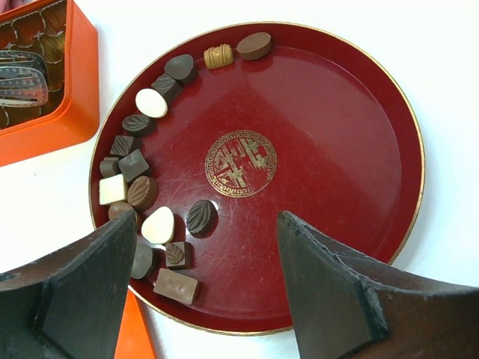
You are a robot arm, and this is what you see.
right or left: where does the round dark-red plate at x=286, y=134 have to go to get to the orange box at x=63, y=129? left
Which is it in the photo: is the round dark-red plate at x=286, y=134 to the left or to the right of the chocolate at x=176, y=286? right
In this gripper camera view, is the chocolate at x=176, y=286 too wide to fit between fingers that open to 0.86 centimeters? yes
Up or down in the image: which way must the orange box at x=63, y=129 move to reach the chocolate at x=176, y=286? down
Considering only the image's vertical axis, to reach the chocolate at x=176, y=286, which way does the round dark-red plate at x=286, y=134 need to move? down
